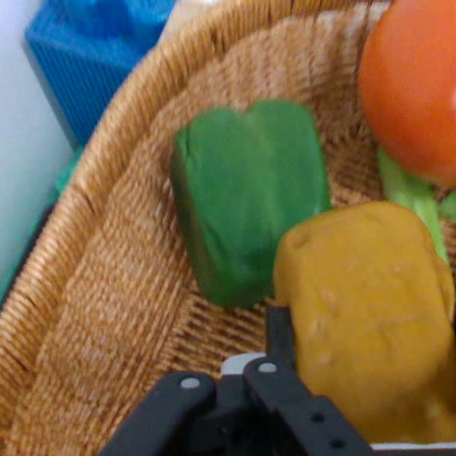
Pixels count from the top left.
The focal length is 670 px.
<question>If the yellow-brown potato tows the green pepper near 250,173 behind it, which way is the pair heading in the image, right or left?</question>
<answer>right</answer>
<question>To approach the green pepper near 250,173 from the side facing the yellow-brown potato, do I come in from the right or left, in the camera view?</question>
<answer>right</answer>
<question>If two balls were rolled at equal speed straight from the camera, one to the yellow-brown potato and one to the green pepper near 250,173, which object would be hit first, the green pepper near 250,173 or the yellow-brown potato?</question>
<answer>the yellow-brown potato</answer>
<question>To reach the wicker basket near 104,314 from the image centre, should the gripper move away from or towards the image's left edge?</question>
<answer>towards</answer>
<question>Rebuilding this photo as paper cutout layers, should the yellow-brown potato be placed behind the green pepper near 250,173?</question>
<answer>no</answer>
